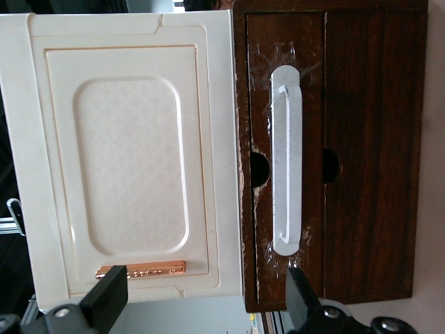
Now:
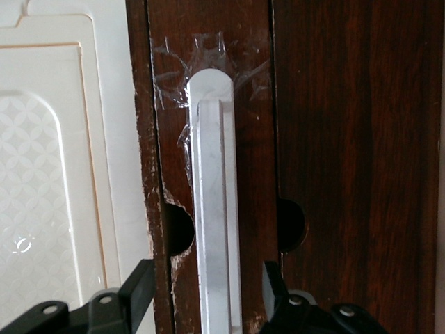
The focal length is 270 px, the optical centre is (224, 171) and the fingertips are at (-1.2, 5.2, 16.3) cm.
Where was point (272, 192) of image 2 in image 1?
[320, 145]
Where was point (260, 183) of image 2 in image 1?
[313, 139]
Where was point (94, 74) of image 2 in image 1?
[204, 66]
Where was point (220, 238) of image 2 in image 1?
[299, 168]
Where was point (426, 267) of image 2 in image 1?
[412, 193]
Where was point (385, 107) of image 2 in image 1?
[391, 91]
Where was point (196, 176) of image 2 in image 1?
[280, 131]
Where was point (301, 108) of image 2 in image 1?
[340, 91]
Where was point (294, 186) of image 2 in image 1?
[334, 140]
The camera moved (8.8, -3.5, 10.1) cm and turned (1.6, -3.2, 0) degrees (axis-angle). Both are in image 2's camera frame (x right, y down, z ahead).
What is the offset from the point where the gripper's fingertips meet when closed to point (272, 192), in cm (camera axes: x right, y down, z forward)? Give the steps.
Same point in image 1: (320, 145)
Lens distortion: small
With the camera's turn undone = (320, 145) rotated by (-1.6, 3.2, 0) degrees = (337, 152)
Parallax in x = 337 - 272 = 65 px
Pixels from centre = 337 - 224 = 113 px
Depth = (focal length · move right - pixels from centre · move ahead) / parallax = (270 · 8.8 - 113 · 10.1) / 65 = (2376 - 1141.3) / 65 = 1234.7 / 65 = 19.0 cm
Right of the camera = (x - centre x) · depth / focal length = (272 - 224) · 19.0 / 270 = 3.4 cm
Down from the camera = (y - centre y) · depth / focal length = (192 - 171) · 19.0 / 270 = 1.5 cm
From the fingertips = (right, down, depth) - fingertips = (3.4, 1.5, 19.0) - (-1.2, 5.2, 16.3) = (4.6, -3.7, 2.7) cm
Would closing now pinch that exact spot? no
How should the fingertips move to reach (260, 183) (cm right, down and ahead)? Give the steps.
Same point in image 1: (313, 139)
Lens distortion: small
With the camera's turn undone = (313, 139) rotated by (-1.6, 3.2, 0) degrees = (330, 146)
Parallax in x = 330 - 260 = 70 px
Pixels from centre = 330 - 224 = 106 px
Depth = (focal length · move right - pixels from centre · move ahead) / parallax = (270 · 8.8 - 106 · 10.1) / 70 = (2376 - 1070.6) / 70 = 1305.4 / 70 = 18.6 cm
Right of the camera = (x - centre x) · depth / focal length = (260 - 224) · 18.6 / 270 = 2.5 cm
Down from the camera = (y - centre y) · depth / focal length = (183 - 171) · 18.6 / 270 = 0.8 cm
From the fingertips = (right, down, depth) - fingertips = (2.5, 0.8, 18.6) - (-1.2, 5.2, 16.3) = (3.7, -4.4, 2.3) cm
Would closing now pinch that exact spot? no
